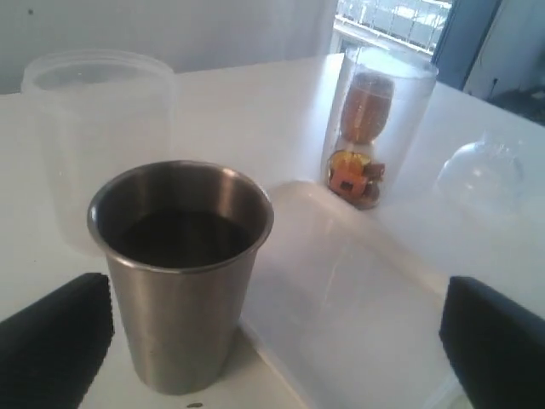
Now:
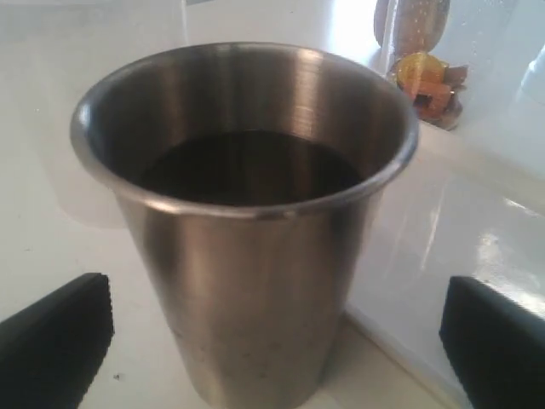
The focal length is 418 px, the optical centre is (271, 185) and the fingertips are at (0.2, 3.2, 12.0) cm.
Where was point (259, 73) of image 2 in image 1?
[196, 179]
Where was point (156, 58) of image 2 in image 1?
[134, 170]
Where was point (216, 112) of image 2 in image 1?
[169, 198]
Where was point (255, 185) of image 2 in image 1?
[190, 245]
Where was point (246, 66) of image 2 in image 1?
[188, 175]
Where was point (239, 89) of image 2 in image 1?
[184, 186]
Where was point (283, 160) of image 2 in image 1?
[211, 229]
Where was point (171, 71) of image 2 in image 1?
[143, 177]
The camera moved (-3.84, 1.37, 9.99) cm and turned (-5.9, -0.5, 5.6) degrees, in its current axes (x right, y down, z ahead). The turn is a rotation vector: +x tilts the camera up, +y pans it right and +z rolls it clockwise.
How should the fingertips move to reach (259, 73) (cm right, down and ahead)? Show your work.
Same point in image 1: (196, 179)
Lens distortion: small
Without the rotation = (196, 179) rotated by (5.9, 0.5, -5.6) degrees = (197, 143)
Shift in y = 143 - 73 = 70 px
Pixels from centre = 143 - 185 = -42 px
Depth = (focal length * move down - pixels from centre * move ahead) / shift = (418 * 1.37 - (-42) * 9.99) / 70 = (572.66 - (-419.58)) / 70 = 992.24 / 70 = 14.2 cm
Right of the camera = (x - centre x) * depth / focal length = (259 - 271) * 14.2 / 418 = -0.4 cm
Down from the camera = (y - centre y) * depth / focal length = (73 - 185) * 14.2 / 418 = -3.8 cm
Offset = (right, down, depth) - fingertips = (-0.4, -3.8, 14.2) - (0.2, 3.2, 12.0) = (-0.6, -7.0, 2.2) cm
Between the fingers? no
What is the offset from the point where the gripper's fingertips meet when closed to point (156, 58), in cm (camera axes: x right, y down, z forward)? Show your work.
Same point in image 1: (134, 170)
Lens distortion: small
Without the rotation = (134, 170) rotated by (5.9, 0.5, -5.6) degrees = (134, 140)
Shift in y = 140 - 58 = 82 px
Pixels from centre = 140 - 185 = -45 px
Depth = (focal length * move down - pixels from centre * move ahead) / shift = (418 * 1.37 - (-45) * 9.99) / 82 = (572.66 - (-449.55)) / 82 = 1022.21 / 82 = 12.5 cm
Right of the camera = (x - centre x) * depth / focal length = (156 - 271) * 12.5 / 418 = -3.4 cm
Down from the camera = (y - centre y) * depth / focal length = (58 - 185) * 12.5 / 418 = -3.8 cm
Offset = (right, down, depth) - fingertips = (-3.4, -3.8, 12.5) - (0.2, 3.2, 12.0) = (-3.6, -7.0, 0.5) cm
Between the fingers? no
